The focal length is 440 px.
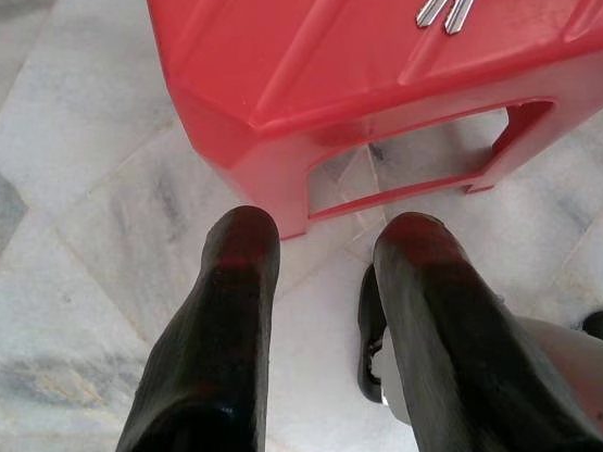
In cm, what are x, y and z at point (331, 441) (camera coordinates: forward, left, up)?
(62.8, -4.4, -30.7)

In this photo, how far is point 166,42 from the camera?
0.634 feet

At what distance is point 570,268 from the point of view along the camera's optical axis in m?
0.606

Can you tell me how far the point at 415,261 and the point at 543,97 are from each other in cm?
18.2

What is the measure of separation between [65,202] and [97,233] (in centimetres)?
7.1

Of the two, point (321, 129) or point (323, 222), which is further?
point (323, 222)

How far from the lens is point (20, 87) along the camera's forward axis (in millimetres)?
682

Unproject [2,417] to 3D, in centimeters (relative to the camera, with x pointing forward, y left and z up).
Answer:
(68.0, 46.6, -29.9)

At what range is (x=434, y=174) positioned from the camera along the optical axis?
0.621m

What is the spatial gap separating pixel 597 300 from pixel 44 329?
0.809 m

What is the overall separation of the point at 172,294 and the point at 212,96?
511 mm

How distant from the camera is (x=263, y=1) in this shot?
0.187 meters

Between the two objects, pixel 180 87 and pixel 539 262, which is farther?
pixel 539 262

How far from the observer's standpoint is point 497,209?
2.010 feet

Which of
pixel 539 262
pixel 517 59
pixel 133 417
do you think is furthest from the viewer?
pixel 539 262

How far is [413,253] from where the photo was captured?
0.093 metres

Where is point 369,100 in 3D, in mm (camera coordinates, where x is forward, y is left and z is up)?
(183, -29, 53)

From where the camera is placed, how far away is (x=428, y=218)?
114 millimetres

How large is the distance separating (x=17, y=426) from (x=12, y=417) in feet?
0.052

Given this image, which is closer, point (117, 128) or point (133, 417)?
point (133, 417)

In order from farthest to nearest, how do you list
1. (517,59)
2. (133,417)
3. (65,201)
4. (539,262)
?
(65,201) → (539,262) → (517,59) → (133,417)

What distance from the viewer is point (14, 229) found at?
0.679 meters

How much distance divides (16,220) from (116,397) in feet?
1.039
